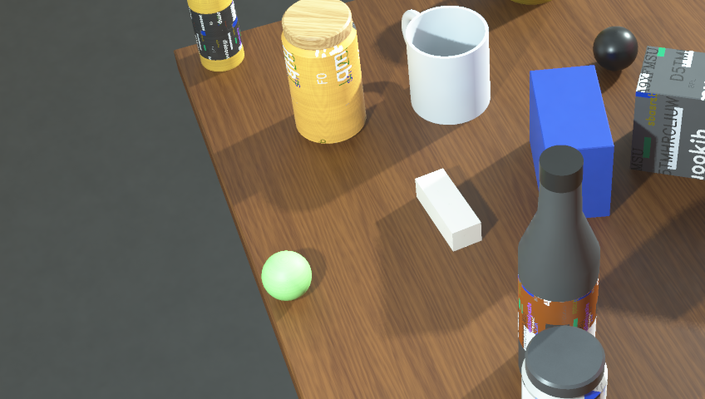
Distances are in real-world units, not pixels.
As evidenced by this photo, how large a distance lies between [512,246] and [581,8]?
1.107ft

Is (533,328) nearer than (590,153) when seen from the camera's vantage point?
Yes

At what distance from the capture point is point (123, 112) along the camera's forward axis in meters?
2.305

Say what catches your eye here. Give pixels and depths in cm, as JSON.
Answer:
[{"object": "box", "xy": [574, 125], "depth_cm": 114.6}, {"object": "bottle", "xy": [558, 253], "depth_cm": 95.3}]

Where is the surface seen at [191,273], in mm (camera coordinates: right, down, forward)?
(-244, 112, 2035)

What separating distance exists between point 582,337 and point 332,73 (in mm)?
376

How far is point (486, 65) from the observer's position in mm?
1264

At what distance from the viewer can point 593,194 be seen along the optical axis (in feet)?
3.826

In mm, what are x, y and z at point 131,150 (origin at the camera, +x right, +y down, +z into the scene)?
(-368, -81, 2236)

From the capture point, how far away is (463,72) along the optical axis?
4.079 ft

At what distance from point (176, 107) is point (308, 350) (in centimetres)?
124.8

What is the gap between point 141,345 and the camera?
194.6 centimetres

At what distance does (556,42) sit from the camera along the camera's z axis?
4.451ft

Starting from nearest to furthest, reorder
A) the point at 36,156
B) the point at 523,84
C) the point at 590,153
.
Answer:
the point at 590,153
the point at 523,84
the point at 36,156

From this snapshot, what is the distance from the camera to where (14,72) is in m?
2.408

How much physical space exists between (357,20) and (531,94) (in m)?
0.278

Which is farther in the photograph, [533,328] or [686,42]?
[686,42]

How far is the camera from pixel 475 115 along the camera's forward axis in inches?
50.74
